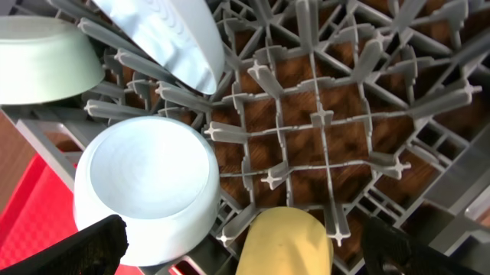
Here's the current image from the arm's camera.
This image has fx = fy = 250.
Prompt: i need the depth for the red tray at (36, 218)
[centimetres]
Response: 35.3 cm.

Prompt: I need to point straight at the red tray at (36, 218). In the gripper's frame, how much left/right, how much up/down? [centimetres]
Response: Left 29.7 cm and down 18.2 cm.

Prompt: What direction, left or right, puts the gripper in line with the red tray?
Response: Left.

